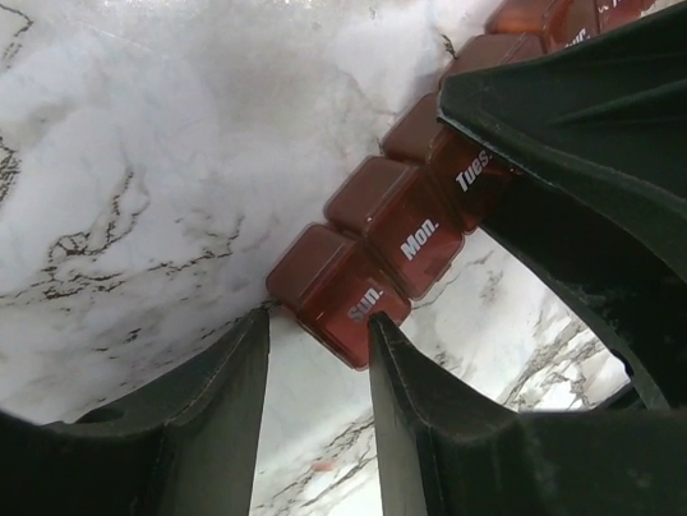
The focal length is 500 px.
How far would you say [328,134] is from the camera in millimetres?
148

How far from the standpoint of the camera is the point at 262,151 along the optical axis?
0.137 m

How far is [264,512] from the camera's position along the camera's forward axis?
0.185m

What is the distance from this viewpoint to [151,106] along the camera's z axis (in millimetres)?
116

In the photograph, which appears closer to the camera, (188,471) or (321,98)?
(188,471)

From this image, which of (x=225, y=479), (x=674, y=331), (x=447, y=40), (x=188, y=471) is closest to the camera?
(x=188, y=471)

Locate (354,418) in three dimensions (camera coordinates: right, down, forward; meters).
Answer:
(0.004, 0.064, 0.198)

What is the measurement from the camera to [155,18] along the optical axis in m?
0.110

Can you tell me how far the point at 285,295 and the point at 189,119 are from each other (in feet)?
0.175

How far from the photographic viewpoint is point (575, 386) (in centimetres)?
32.4

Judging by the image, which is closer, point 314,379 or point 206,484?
point 206,484

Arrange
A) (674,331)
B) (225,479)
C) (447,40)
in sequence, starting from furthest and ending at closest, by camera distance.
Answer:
1. (447,40)
2. (674,331)
3. (225,479)

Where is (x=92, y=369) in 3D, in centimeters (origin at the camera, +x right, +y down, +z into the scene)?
(-6.5, 2.9, 12.7)

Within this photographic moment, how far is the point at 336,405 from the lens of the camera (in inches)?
7.44

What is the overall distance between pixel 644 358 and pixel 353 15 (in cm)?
12.5

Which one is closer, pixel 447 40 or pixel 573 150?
pixel 573 150

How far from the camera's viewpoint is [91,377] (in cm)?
12.8

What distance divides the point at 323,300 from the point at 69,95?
78 millimetres

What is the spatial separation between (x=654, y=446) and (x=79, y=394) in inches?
5.17

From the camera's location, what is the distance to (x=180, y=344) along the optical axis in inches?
5.53

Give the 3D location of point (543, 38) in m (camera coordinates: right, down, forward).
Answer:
(0.063, -0.069, 0.158)

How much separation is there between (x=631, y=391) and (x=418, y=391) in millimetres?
387

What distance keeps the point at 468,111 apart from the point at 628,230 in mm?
51
